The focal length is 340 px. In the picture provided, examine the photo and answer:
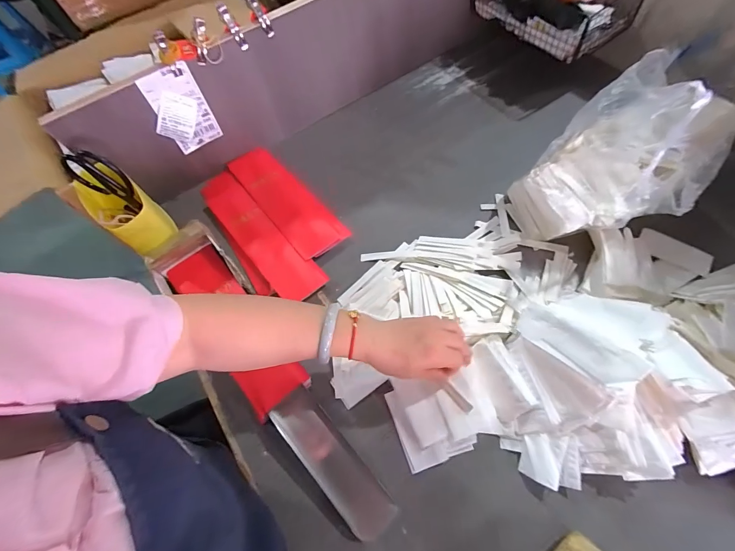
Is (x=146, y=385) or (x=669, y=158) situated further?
(x=669, y=158)

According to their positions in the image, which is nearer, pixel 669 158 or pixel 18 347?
pixel 18 347

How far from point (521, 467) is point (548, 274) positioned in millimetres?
266

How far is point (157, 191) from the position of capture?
0.616 m

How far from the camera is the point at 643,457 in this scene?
0.354m

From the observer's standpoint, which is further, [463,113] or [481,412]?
[463,113]

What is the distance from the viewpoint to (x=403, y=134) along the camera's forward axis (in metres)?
0.662

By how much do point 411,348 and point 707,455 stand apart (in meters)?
0.345

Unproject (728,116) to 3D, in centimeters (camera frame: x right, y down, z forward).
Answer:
(48.4, -21.3, 45.2)

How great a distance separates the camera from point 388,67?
73.9 centimetres

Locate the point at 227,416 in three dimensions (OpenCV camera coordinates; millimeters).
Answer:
(-190, 191, 457)

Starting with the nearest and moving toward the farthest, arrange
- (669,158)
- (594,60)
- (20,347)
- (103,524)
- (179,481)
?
(103,524) → (20,347) → (179,481) → (669,158) → (594,60)

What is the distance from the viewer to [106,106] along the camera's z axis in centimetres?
48.4

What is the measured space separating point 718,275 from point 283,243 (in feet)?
2.091

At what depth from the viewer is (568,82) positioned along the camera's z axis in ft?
2.170

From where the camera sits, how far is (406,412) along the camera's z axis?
41.7 centimetres

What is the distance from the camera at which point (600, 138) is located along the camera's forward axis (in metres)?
0.483

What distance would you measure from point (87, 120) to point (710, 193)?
0.943 m

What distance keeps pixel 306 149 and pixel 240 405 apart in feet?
1.541

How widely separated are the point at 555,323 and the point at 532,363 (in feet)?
0.188

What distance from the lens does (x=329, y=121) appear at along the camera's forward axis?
69.0 centimetres

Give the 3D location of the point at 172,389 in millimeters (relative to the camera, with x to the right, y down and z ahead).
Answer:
(-323, 189, 559)

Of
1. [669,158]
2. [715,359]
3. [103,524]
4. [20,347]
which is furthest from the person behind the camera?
[669,158]
